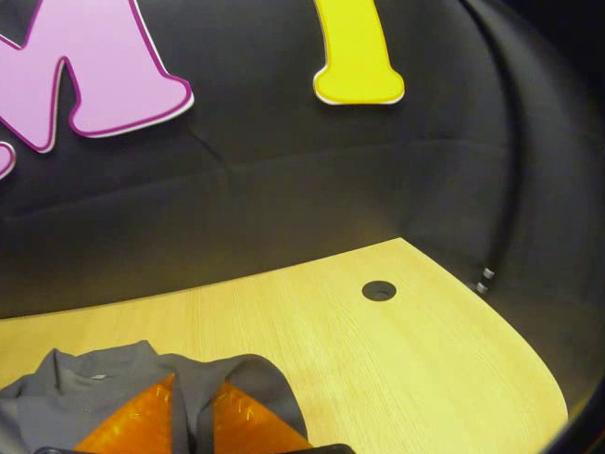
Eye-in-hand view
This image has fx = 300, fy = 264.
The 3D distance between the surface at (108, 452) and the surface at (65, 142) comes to 14.3 inches.
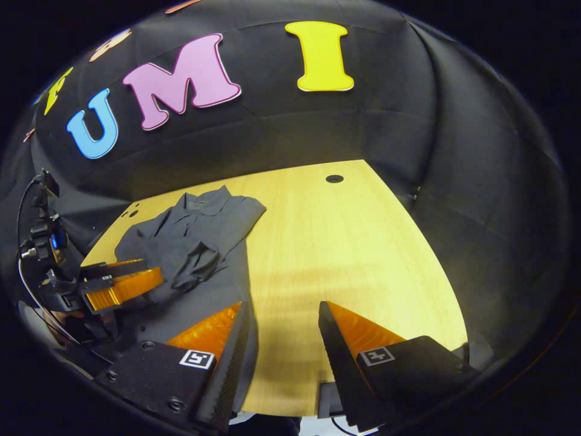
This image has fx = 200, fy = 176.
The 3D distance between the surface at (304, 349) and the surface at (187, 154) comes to 27.3 inches.
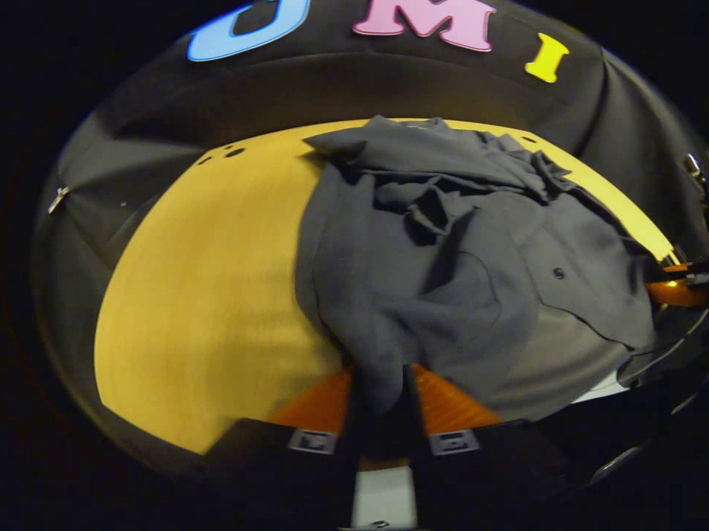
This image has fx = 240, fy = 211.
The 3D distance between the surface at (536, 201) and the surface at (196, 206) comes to 19.5 inches.
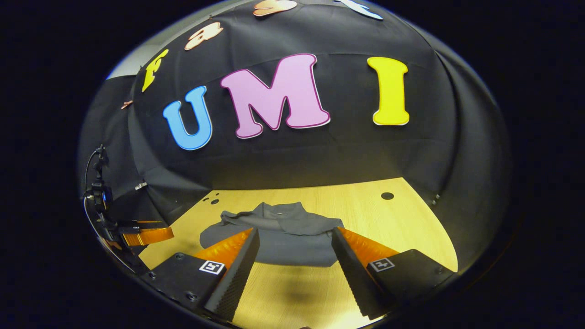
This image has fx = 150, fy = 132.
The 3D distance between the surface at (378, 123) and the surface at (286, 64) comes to 15.2 inches.
